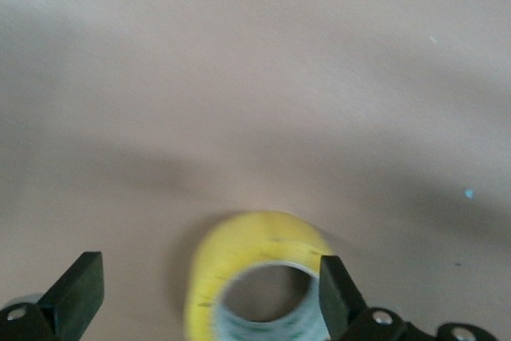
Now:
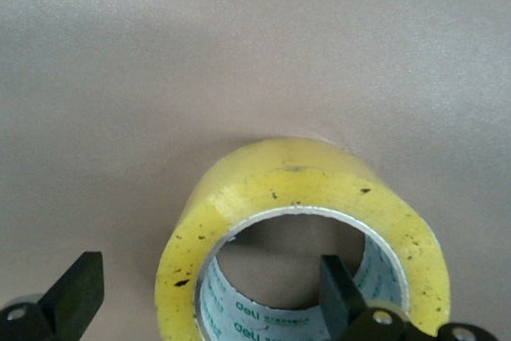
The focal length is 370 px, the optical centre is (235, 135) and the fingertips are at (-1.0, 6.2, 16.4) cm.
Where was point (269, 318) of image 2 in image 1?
[250, 328]
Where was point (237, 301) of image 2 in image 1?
[232, 317]
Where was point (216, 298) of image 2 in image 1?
[222, 315]
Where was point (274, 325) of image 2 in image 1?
[253, 332]
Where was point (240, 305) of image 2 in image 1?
[231, 319]
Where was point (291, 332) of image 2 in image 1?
[264, 336]
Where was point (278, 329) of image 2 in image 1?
[256, 334]
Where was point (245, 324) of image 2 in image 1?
[236, 331]
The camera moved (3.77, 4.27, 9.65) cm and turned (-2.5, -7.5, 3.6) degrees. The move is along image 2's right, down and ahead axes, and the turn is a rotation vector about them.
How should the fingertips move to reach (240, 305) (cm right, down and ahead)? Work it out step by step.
Same point in image 1: (231, 319)
Lens distortion: small
Corrected for the turn = (231, 319) rotated by (2.5, 7.5, -3.6) degrees = (290, 299)
Parallax in x = 290 - 240 = 50 px
Pixels from centre = 290 - 235 = 55 px
Depth = (focal length * move right - pixels from centre * move ahead) / parallax = (370 * 3.77 - 55 * 9.65) / 50 = (1394.9 - 530.75) / 50 = 864.15 / 50 = 17.3 cm
Right of the camera = (x - centre x) * depth / focal length = (240 - 235) * 17.3 / 370 = 0.2 cm
Down from the camera = (y - centre y) * depth / focal length = (305 - 135) * 17.3 / 370 = 7.9 cm
From the fingertips = (right, down, depth) - fingertips = (0.2, 7.9, 17.3) - (-1.0, 6.2, 16.4) = (1.2, 1.7, 0.9) cm
If I closed now, would that point be between the fingertips? no
